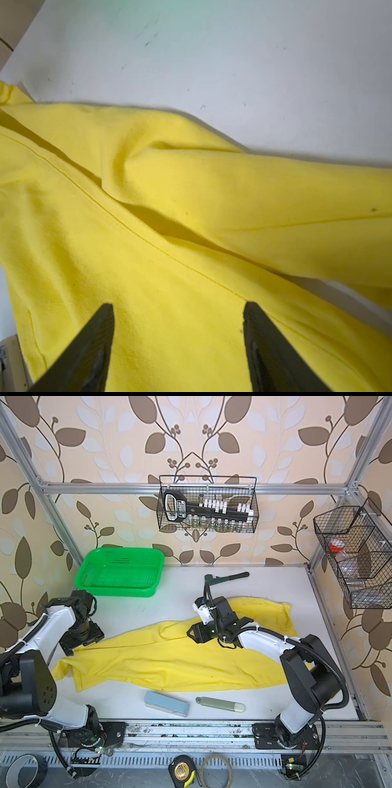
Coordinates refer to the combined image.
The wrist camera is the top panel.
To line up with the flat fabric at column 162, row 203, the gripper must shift left.
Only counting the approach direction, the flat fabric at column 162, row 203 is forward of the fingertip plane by 11 cm.
